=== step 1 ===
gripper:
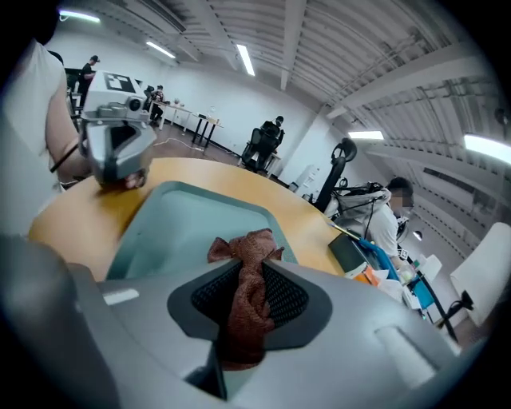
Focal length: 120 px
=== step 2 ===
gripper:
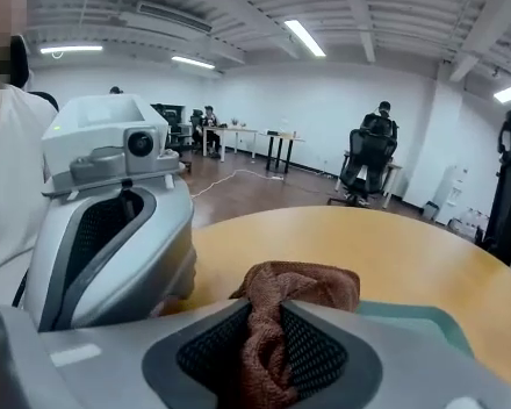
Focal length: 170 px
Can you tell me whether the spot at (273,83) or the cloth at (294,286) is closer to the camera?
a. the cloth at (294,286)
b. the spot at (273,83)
a
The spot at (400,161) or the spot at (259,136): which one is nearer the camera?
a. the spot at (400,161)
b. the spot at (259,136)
a
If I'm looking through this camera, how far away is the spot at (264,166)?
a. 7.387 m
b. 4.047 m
b
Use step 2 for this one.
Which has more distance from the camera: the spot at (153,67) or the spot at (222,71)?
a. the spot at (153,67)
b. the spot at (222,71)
b
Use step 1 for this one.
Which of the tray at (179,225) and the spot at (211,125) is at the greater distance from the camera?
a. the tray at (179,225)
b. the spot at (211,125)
b
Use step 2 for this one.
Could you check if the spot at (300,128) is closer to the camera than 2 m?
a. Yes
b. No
b
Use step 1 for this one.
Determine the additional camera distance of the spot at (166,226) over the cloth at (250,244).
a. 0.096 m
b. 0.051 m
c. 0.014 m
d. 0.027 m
d
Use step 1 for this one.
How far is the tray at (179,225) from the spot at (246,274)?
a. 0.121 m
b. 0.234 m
a
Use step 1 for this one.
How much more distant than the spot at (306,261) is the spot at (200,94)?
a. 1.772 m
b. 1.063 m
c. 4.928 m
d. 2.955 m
d
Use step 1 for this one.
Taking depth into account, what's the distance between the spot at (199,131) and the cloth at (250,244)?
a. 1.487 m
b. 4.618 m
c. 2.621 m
b
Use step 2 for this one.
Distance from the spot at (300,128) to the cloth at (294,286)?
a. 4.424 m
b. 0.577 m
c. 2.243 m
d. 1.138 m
a
